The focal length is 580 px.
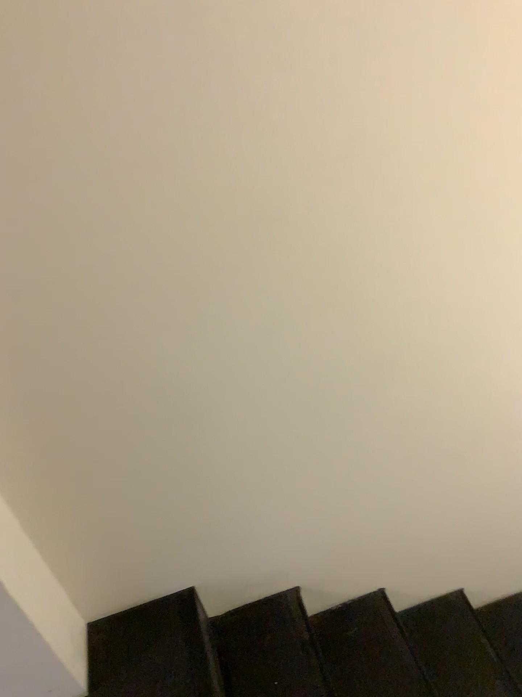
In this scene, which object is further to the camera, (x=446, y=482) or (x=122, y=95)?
(x=446, y=482)

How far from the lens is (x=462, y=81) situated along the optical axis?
1.01 m

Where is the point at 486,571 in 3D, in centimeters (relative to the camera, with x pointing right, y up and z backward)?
(76, -76, -197)

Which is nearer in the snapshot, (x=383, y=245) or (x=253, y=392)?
(x=383, y=245)

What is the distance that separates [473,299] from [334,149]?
502mm

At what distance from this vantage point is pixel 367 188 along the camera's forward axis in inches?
42.2

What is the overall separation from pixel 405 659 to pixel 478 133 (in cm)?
139

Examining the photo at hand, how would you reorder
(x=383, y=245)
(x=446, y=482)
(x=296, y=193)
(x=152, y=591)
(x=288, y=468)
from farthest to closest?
(x=446, y=482)
(x=152, y=591)
(x=288, y=468)
(x=383, y=245)
(x=296, y=193)

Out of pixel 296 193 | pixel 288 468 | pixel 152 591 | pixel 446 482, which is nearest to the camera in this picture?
pixel 296 193

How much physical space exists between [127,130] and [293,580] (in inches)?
51.7

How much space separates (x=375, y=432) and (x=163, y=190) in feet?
2.63

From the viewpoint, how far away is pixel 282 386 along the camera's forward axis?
4.19 feet

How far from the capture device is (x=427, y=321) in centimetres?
129

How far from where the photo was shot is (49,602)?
4.28 feet

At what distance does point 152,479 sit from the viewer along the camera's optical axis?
132cm

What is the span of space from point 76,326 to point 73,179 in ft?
0.89

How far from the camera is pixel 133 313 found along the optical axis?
3.55ft

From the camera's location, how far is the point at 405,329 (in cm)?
128

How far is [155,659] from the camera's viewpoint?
141 centimetres

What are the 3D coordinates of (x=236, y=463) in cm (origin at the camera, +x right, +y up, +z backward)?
(-6, -27, -136)

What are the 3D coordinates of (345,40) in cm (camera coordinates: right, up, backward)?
(13, 49, -93)

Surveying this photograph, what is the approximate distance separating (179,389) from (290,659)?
2.72ft
